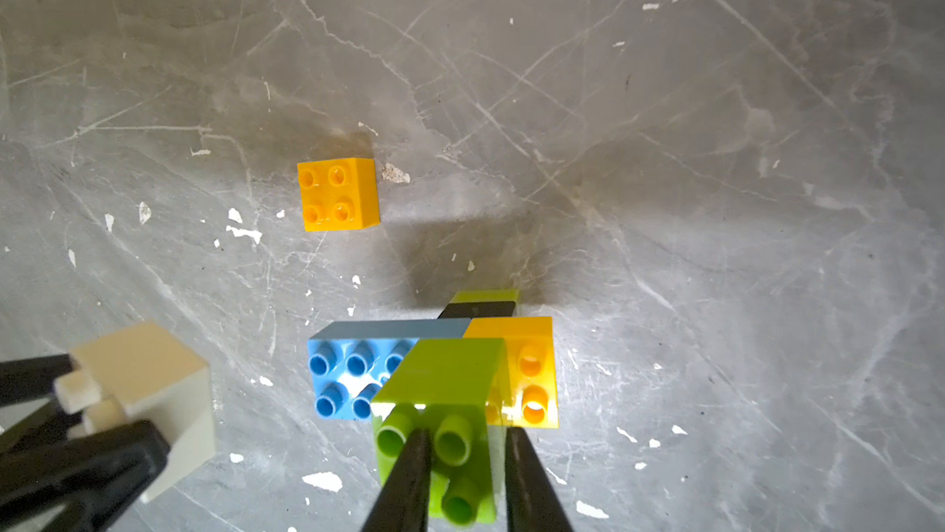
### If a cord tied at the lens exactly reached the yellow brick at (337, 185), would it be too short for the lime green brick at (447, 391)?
No.

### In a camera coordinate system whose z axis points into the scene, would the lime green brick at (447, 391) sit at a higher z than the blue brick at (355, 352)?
No.

